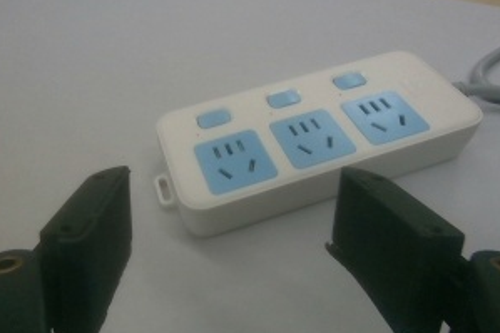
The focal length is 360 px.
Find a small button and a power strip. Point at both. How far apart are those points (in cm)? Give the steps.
Small button: at (216, 117), depth ≈ 20.3 cm
Power strip: at (373, 114), depth ≈ 19.4 cm
Gap across the image ≈ 8.4 cm
Depth gap = 20.3 − 19.4 = 0.9 cm
Distance = √(gap across the image² + depth gap²) = √(8.4² + 0.9²) = 8.4 cm
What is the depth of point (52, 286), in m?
0.070
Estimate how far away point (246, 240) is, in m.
0.187
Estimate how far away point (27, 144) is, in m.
0.244
